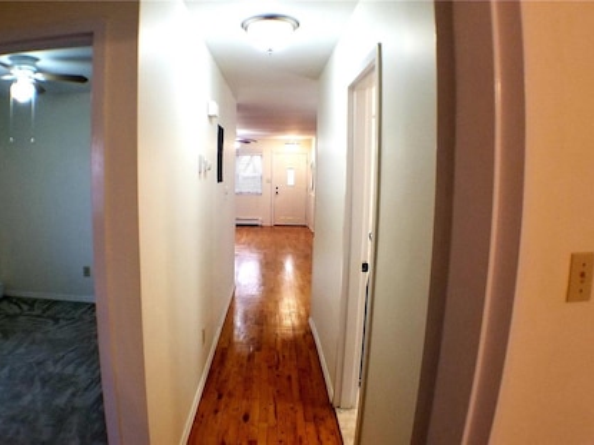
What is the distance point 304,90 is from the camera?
3.51m

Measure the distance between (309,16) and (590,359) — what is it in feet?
5.72

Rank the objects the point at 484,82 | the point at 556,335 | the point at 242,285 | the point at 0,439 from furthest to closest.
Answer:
the point at 242,285
the point at 0,439
the point at 556,335
the point at 484,82

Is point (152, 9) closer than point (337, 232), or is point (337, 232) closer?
point (152, 9)

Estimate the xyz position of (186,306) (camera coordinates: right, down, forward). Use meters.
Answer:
(-0.61, 0.46, 1.66)

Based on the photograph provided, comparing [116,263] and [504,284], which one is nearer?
[504,284]

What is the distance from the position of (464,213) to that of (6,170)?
167 inches

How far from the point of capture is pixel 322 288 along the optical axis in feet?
8.79

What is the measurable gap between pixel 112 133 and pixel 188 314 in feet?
3.61

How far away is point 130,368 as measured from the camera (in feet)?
3.35

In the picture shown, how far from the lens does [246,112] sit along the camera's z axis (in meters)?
4.70

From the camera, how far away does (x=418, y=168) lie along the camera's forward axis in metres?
0.97

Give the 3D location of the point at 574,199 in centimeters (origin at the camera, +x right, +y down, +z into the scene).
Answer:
(52, -4, 74)

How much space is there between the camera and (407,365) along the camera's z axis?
1028 millimetres

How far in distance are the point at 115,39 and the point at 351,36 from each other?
124 centimetres

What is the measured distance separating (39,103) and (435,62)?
3.80 metres

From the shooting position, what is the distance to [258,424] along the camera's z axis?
1879 mm

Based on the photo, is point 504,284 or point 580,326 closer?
point 504,284

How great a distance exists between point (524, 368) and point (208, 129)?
2038 mm

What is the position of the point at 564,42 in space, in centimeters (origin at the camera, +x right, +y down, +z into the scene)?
(48, -33, 70)

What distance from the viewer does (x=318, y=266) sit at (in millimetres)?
2939

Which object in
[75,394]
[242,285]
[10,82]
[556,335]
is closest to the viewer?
[556,335]

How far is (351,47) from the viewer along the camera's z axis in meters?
1.75
